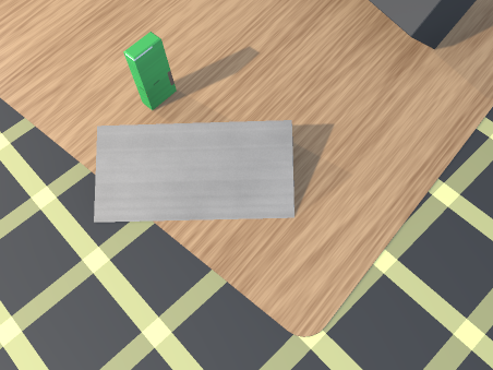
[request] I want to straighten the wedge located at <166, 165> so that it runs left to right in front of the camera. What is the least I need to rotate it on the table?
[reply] 1°
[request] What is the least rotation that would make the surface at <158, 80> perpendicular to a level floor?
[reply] 0°
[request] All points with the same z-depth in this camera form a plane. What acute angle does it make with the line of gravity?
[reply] 60°
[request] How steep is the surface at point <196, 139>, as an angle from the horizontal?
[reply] 24°
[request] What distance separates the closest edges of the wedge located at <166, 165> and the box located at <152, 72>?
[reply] 2.7 cm
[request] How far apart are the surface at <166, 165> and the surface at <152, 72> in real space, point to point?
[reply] 6.0 cm
